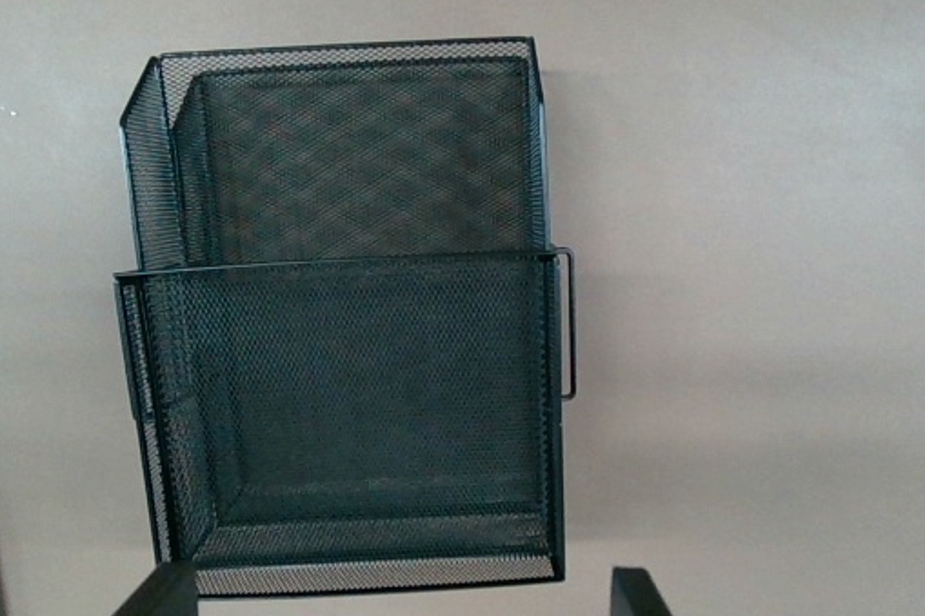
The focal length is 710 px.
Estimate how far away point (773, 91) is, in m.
0.519
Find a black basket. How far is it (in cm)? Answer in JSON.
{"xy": [340, 324], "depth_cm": 54.2}
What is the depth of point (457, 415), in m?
0.555
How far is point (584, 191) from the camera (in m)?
0.532
